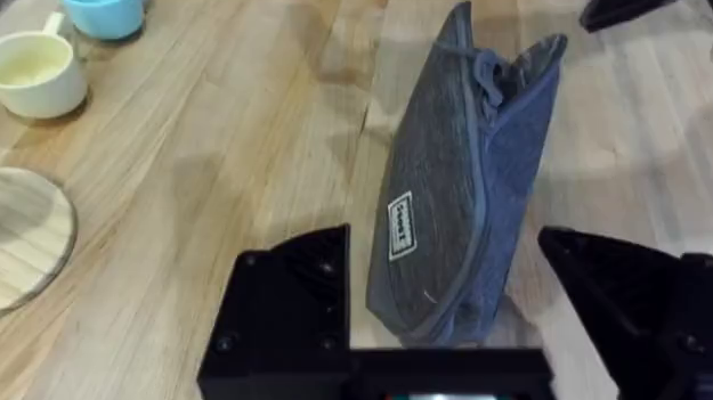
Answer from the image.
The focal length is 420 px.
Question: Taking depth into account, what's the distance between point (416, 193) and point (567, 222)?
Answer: It's about 0.154 metres.

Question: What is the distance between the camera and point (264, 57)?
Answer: I'd say 0.356 metres.

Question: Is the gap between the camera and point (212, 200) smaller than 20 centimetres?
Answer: No

